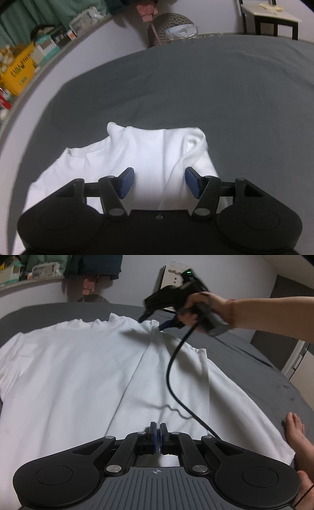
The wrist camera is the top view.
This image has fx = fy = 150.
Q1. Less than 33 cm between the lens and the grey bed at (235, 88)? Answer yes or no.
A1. yes

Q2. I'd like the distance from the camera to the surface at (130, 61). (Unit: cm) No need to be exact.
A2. It's about 39 cm away.

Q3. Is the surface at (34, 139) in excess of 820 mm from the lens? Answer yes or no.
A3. no

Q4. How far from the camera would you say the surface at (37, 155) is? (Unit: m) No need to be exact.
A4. 0.35 m.

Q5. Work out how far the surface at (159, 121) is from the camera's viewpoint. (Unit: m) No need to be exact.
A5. Close to 0.23 m.

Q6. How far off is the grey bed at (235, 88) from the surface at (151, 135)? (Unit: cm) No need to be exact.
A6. About 15 cm apart.

